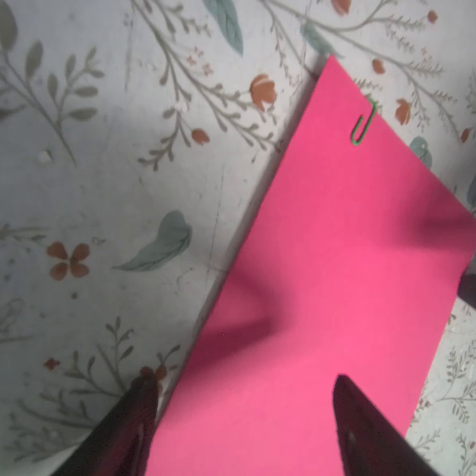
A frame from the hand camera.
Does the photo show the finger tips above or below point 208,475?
Above
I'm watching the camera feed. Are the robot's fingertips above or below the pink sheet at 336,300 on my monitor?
Below
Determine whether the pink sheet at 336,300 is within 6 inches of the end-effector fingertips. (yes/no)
Yes
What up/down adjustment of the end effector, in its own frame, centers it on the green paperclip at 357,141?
2.7 inches up
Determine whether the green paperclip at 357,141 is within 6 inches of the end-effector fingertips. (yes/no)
Yes
